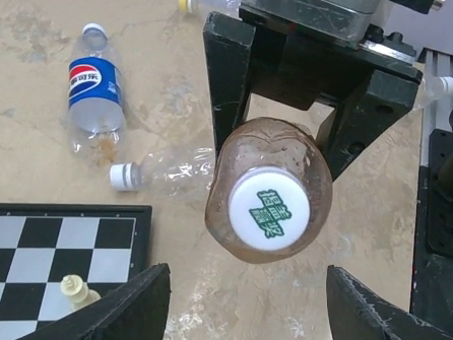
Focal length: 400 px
the chessboard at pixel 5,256 side relative to gripper (left/right): Left
sideways alignment to the bottle at pixel 95,124: Left 7.3 in
the white cap at pixel 267,202 sideways correction: Right 0.3 in
